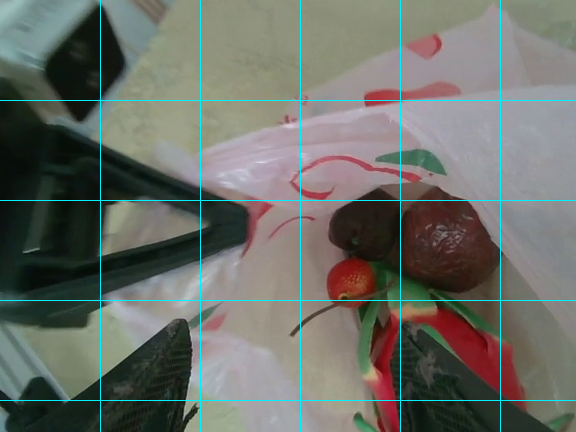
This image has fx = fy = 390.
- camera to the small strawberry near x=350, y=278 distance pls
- 29.1cm
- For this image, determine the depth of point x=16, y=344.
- 50.7cm
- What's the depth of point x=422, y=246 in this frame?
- 26.8cm
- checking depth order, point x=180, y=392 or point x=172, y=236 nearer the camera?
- point x=180, y=392
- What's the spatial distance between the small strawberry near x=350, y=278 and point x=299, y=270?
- 9.1cm
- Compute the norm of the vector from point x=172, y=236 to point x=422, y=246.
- 18.0cm
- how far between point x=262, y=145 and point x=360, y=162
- 3.6cm
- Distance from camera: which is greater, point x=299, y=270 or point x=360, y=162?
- point x=299, y=270
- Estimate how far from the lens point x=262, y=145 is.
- 14.3cm
